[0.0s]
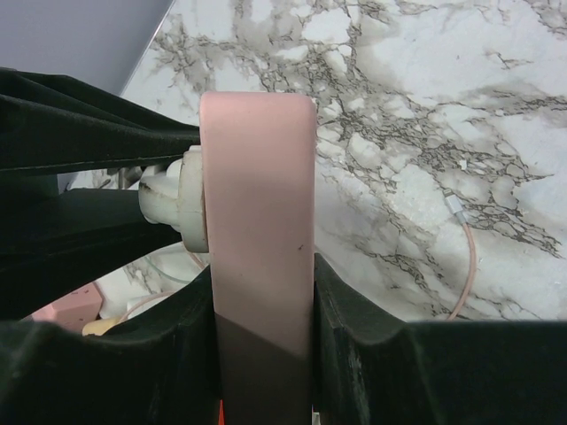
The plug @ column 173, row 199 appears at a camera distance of 9.4 cm.
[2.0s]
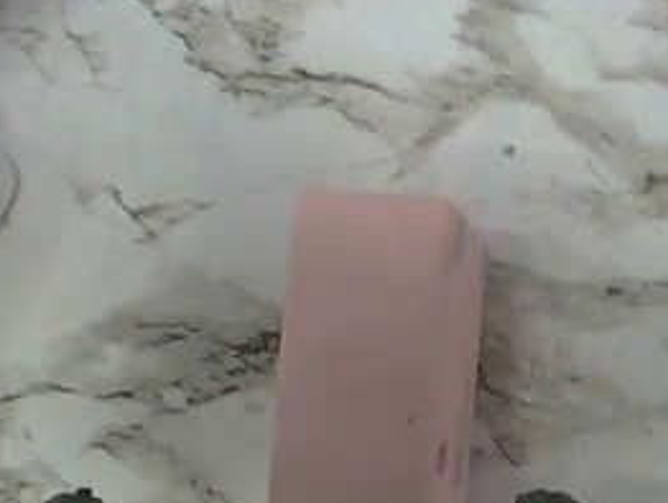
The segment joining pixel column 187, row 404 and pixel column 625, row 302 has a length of 9.6 cm.
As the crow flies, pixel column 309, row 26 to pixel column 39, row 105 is 6.9 cm.
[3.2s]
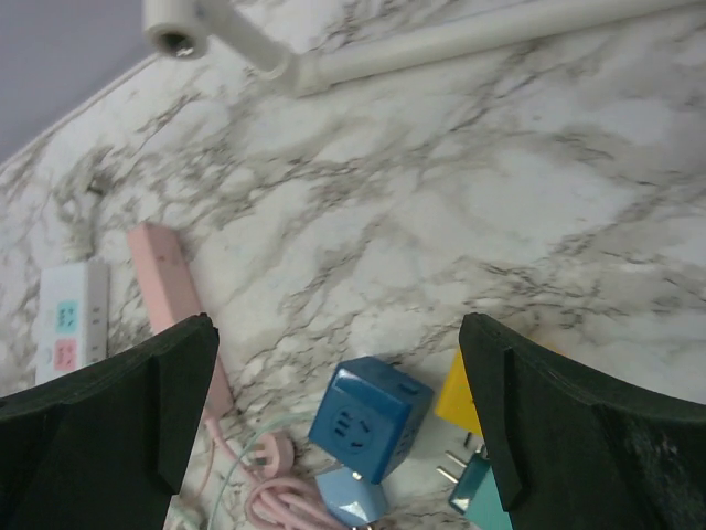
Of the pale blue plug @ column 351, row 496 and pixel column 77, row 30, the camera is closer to the pale blue plug @ column 351, row 496.
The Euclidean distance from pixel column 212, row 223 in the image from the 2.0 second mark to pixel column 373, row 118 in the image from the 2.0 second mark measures 4.2 cm.
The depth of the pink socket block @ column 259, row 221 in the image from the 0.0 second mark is 8.5 cm.
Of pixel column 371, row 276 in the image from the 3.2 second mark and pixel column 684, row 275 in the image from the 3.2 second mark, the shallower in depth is pixel column 684, row 275 in the image from the 3.2 second mark.
